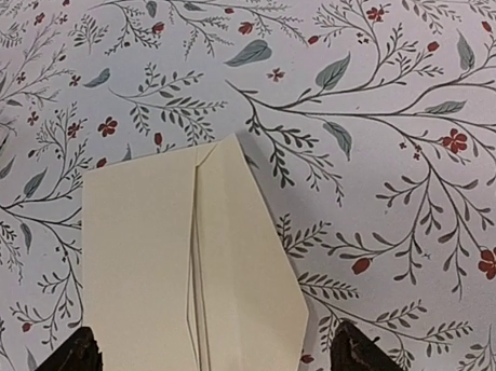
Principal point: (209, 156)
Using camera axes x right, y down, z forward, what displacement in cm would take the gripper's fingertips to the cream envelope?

(-0.8, 4.3, 11.5)

